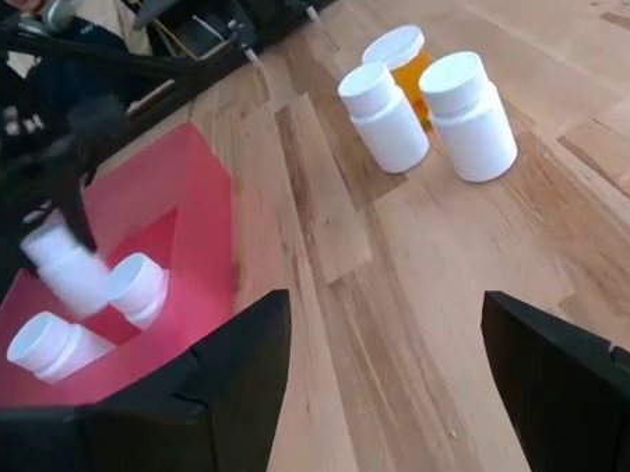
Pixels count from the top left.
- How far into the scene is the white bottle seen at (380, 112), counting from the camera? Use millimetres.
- 299 mm
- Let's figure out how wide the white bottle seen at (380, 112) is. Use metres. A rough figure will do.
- 0.04 m
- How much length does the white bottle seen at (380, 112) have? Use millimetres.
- 77 mm
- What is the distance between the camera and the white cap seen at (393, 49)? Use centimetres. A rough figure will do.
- 31 cm
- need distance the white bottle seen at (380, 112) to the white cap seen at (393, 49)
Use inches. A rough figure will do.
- 2 in
